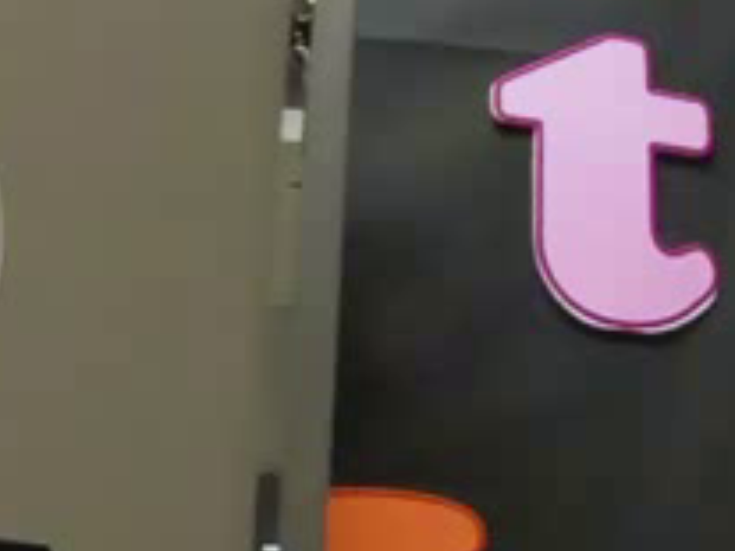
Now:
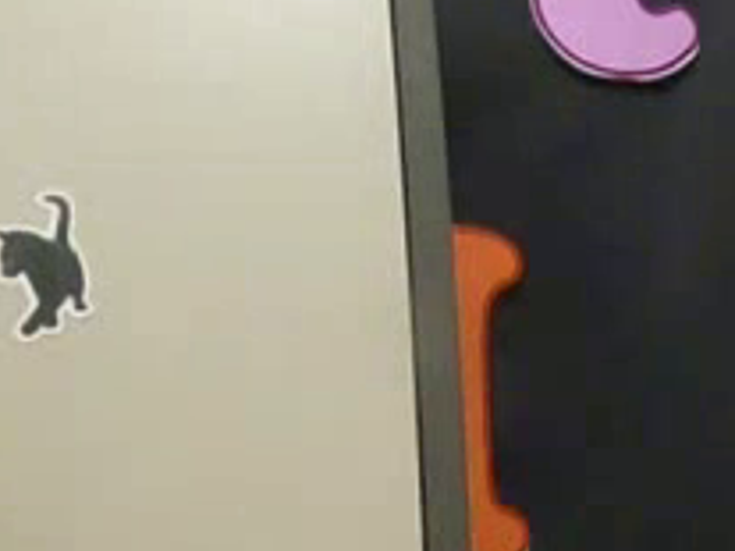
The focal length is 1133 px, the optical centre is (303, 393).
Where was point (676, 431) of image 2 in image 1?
out of view
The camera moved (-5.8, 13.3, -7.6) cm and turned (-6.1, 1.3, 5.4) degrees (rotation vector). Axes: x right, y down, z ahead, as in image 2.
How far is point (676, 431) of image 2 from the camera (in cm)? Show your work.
Same point in image 1: out of view, so can't triangulate
Estimated depth ≈ 83.5 cm
